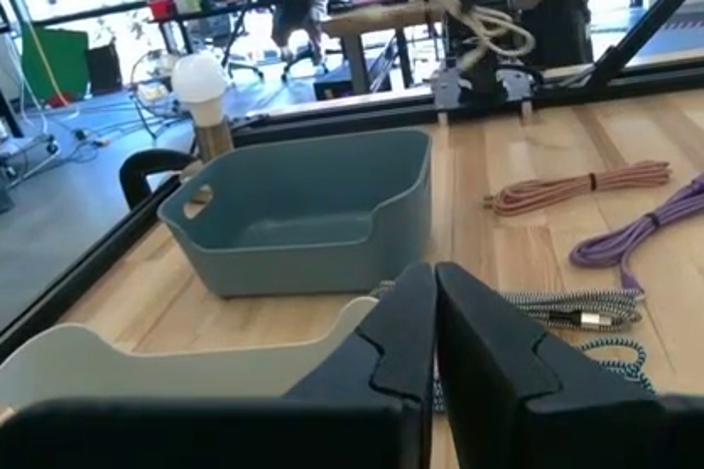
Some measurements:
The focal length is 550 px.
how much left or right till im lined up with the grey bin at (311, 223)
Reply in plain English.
Roughly 8.2 cm to the left for the grey bin at (311, 223).
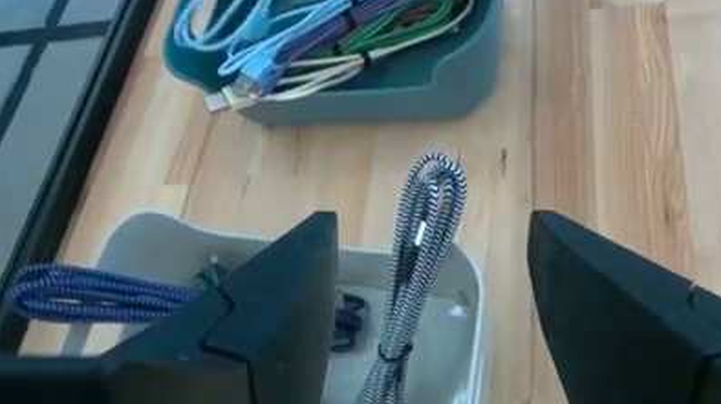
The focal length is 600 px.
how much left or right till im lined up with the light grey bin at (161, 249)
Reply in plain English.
Roughly 12.9 cm to the left for the light grey bin at (161, 249).
